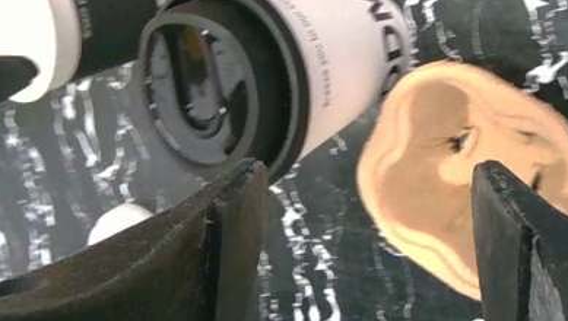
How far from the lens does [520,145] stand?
0.302 meters

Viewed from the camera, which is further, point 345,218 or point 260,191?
point 345,218

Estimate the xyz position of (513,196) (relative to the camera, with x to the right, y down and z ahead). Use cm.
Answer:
(4.2, 0.7, 11.2)

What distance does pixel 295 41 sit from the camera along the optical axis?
249 mm

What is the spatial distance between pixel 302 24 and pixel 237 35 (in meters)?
0.030

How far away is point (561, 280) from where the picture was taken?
0.244 ft

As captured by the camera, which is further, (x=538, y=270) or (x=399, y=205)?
(x=399, y=205)

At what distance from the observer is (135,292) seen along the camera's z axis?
7.9 cm

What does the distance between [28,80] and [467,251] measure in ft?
0.693

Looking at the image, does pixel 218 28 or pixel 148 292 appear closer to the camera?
pixel 148 292

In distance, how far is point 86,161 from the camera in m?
0.578

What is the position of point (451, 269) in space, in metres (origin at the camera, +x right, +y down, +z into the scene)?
(0.082, 0.053, 0.304)

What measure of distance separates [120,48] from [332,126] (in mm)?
176

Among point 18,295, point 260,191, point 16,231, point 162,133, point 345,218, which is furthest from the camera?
point 16,231

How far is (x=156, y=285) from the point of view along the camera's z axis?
8.3 centimetres

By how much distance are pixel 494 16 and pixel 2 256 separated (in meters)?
0.623

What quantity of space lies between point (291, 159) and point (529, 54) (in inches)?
5.07

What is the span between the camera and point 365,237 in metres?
0.399

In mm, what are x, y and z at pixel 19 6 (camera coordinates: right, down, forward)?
(-138, -83, 359)

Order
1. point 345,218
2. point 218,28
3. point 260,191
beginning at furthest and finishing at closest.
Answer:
point 345,218, point 218,28, point 260,191

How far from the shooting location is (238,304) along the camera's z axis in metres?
0.124

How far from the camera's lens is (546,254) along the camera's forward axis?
85 mm

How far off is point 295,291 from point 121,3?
22.2 centimetres
